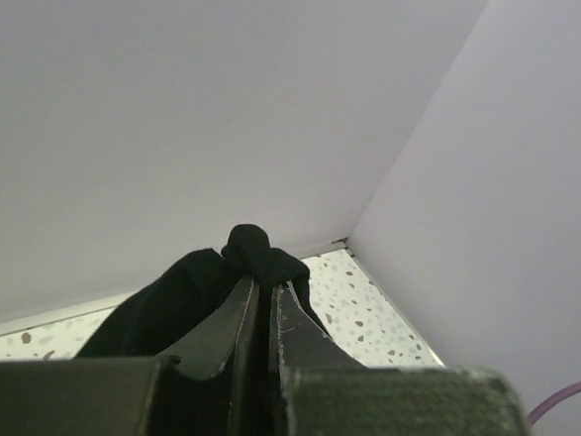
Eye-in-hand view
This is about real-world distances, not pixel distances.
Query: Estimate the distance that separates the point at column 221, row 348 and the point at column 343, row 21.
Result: 58.2 centimetres
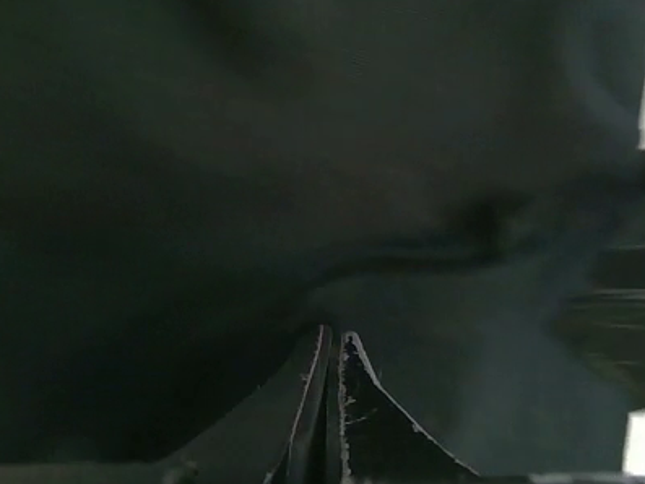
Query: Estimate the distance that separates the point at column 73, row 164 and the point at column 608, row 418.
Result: 25.1 centimetres
